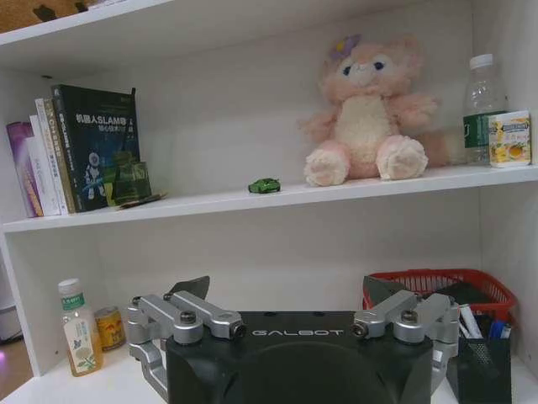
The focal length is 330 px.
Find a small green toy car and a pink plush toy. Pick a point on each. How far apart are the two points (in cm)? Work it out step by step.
Small green toy car: pixel (266, 185), depth ≈ 57.4 cm
Pink plush toy: pixel (366, 79), depth ≈ 59.1 cm
Gap across the image ≈ 26.4 cm
Depth gap = 59.1 - 57.4 = 1.7 cm
Straight-line distance = √(gap across the image² + depth gap²) = √(26.4² + 1.7²) = 26.5 cm
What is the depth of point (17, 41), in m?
0.60
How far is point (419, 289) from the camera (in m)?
0.73
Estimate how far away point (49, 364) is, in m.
0.75
